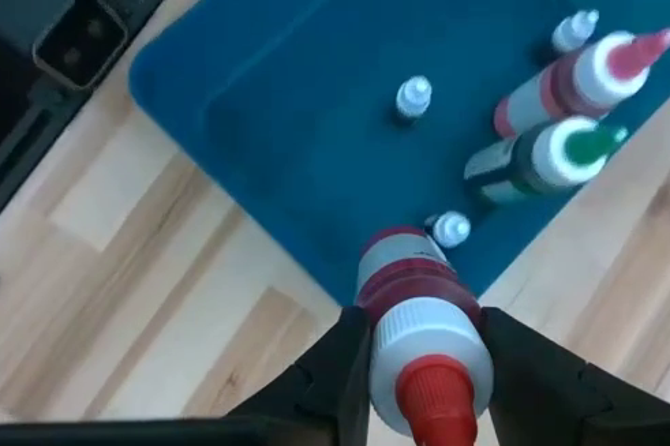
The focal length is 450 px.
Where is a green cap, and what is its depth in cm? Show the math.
Position in the image: (588, 145)
Endpoints: (565, 151), (623, 140)
Size in the image = sqrt((623 - 565)**2 + (151 - 140)**2) = 59 px
Actual size ~ 2.3 cm
Depth = focal length * actual size / size in the image = 450 * 2.3 / 59 = 17.5 cm
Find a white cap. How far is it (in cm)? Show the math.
Position in the image: (415, 90)
Endpoints: (414, 77), (414, 116)
Size in the image = 116 - 77 = 39 px
Actual size ~ 2.0 cm
Depth = focal length * actual size / size in the image = 450 * 2.0 / 39 = 23.1 cm
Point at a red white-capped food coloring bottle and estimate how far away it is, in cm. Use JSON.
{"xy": [596, 75], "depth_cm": 18.9}
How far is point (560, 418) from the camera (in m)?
0.06
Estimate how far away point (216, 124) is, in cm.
25.8
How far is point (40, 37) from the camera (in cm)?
19.5
